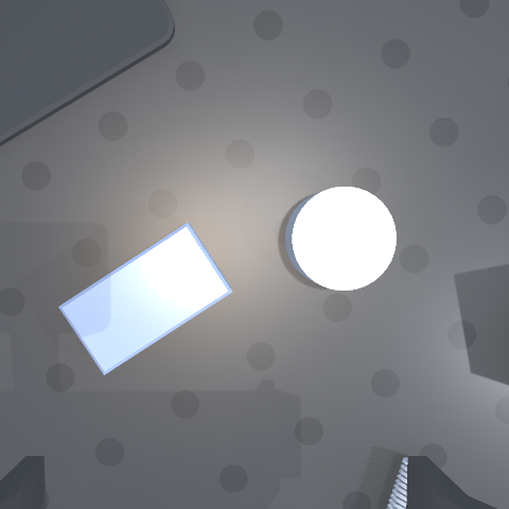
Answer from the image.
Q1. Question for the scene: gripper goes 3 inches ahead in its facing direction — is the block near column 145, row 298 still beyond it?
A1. yes

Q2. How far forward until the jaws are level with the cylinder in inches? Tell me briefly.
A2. Roughly 4.5 inches ahead of the tips.

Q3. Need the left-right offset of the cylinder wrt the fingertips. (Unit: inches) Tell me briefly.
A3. 2.1 inches to the right or so.

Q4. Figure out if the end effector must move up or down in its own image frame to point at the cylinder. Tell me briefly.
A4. Up, in the camera frame.

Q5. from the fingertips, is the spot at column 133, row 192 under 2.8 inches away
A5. no

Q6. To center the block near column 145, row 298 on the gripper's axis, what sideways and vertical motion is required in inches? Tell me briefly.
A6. You'd go 1.4 inches to the left and 1.2 inches up.

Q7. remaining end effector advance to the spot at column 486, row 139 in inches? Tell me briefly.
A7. The spot at column 486, row 139 is 5.6 inches ahead.

